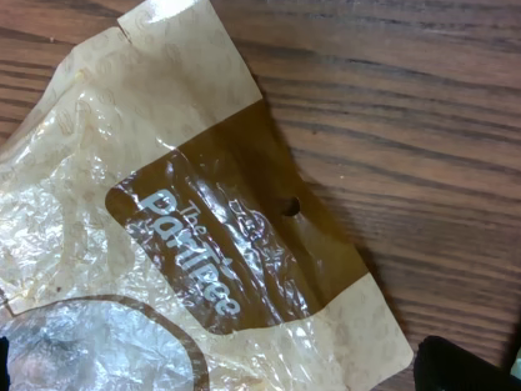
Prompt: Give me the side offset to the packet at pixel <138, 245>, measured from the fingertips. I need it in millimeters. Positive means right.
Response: -28

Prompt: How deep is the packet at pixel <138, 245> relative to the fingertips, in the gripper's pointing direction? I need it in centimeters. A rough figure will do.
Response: 5

